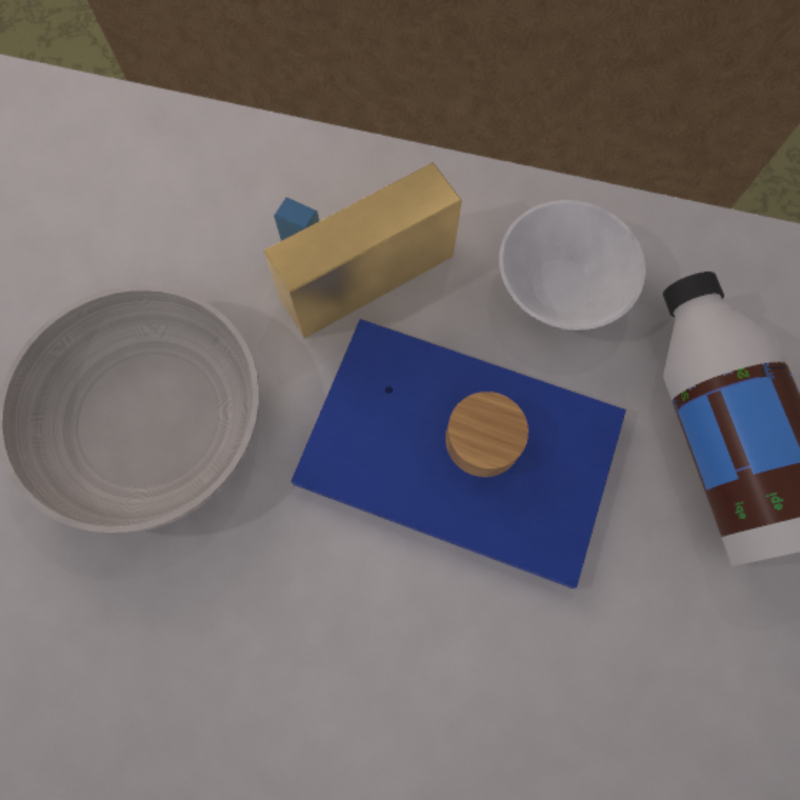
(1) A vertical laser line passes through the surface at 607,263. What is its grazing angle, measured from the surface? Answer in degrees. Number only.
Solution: 44
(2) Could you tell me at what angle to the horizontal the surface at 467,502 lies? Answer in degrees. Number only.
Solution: 0
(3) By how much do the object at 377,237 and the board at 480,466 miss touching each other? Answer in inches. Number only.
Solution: 0.4
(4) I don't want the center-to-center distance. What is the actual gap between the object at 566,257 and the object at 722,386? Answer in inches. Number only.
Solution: 0.5
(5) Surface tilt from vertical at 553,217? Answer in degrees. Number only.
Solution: 34
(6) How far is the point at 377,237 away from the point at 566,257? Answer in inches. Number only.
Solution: 5.2
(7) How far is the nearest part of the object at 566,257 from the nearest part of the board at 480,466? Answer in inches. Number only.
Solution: 1.2
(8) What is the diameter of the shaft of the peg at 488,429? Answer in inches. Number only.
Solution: 1.7
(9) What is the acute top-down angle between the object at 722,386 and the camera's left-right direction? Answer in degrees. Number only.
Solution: 77
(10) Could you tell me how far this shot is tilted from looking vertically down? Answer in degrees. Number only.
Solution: 18
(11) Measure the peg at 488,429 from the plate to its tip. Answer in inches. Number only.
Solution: 0.8
